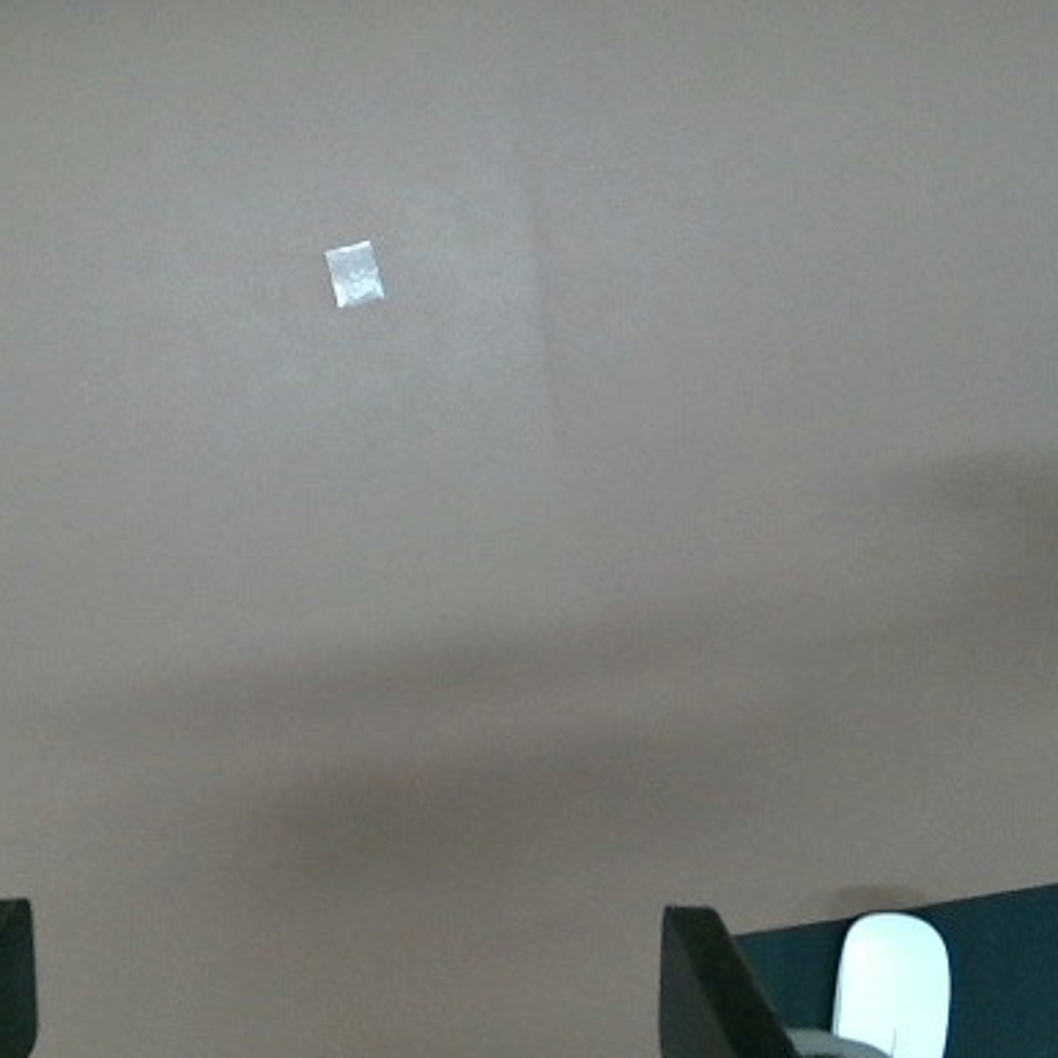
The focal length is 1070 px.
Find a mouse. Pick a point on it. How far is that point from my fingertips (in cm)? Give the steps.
Where the fingertips would meet: pixel (350, 928), depth ≈ 16.4 cm
Mouse: pixel (894, 990), depth ≈ 56.3 cm
Forward = object depth - fingertip depth = 56.3 - 16.4 = 39.9 cm
Right of the fingertips ≈ 26.5 cm
Down from the fingertips ≈ 18.5 cm
Total distance = √(forward² + right² + down²) = √(39.9² + 26.5² + 18.5²) = 51.3 cm
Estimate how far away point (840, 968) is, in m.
0.577
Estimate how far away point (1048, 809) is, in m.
0.572
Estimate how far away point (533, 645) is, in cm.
56.3
